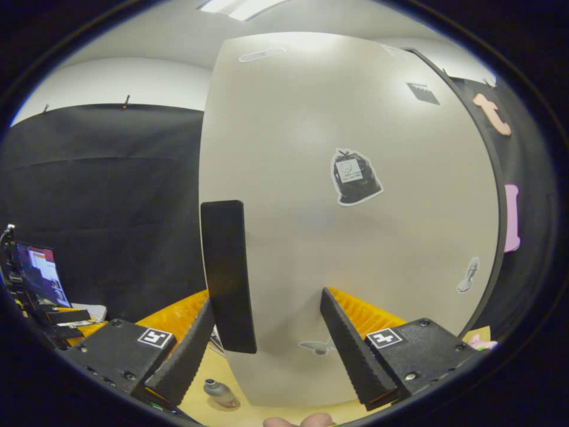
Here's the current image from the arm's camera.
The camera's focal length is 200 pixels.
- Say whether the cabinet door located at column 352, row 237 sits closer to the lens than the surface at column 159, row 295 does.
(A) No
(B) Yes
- B
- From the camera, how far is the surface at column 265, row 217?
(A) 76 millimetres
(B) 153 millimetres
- B
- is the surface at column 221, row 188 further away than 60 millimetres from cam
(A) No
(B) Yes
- B
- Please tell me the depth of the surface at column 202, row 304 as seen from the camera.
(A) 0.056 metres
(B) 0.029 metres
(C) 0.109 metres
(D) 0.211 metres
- C
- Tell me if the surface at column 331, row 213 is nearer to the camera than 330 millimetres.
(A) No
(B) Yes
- B
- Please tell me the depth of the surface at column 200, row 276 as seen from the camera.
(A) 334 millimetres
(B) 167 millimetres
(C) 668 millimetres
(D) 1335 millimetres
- C
